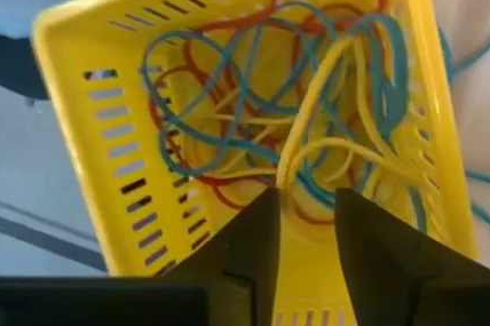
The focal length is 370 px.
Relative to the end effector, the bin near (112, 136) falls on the left.
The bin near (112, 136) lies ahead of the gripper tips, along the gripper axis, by 2.7 cm.
